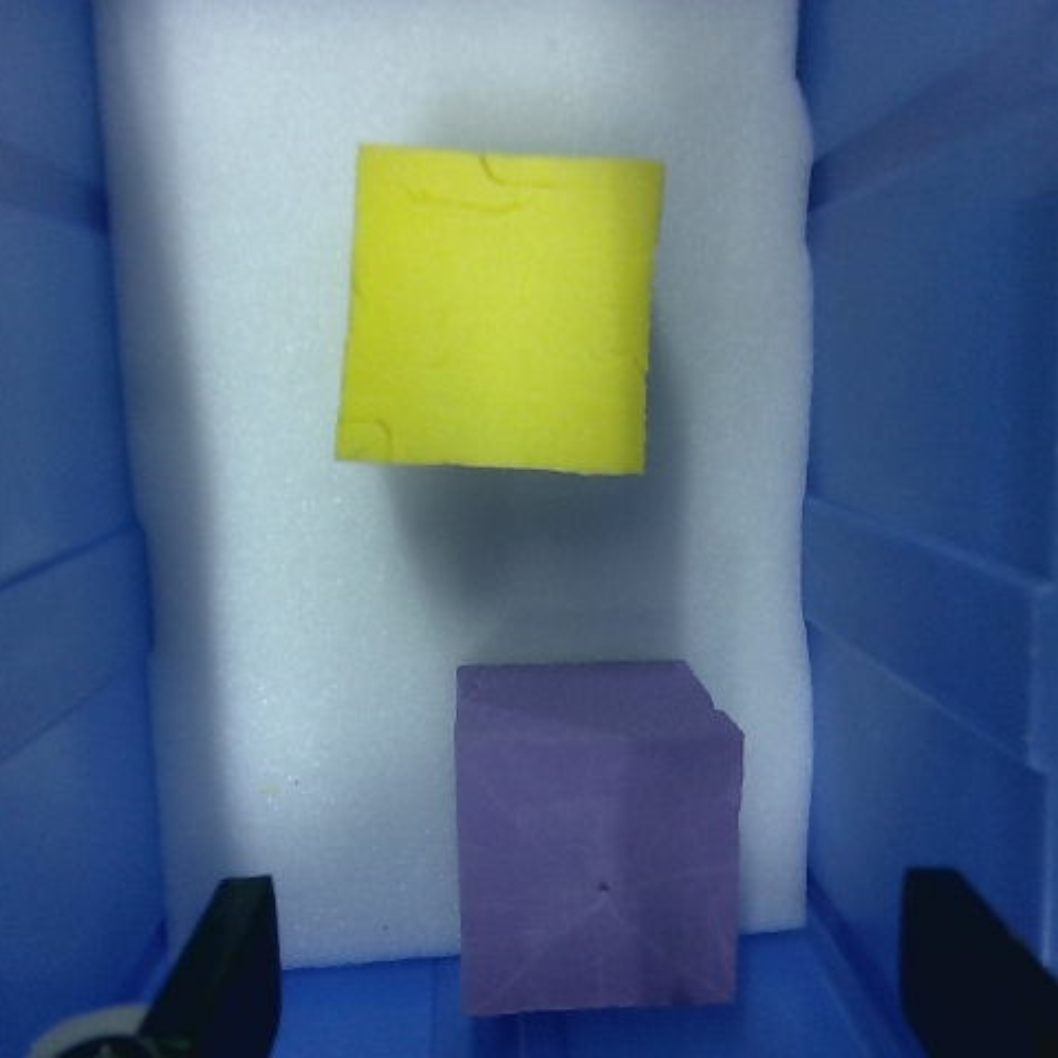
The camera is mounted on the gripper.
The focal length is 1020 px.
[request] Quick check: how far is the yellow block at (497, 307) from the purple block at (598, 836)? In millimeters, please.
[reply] 108 millimeters
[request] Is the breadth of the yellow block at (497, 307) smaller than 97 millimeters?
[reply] Yes
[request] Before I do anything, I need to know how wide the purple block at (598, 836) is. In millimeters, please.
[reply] 57 millimeters
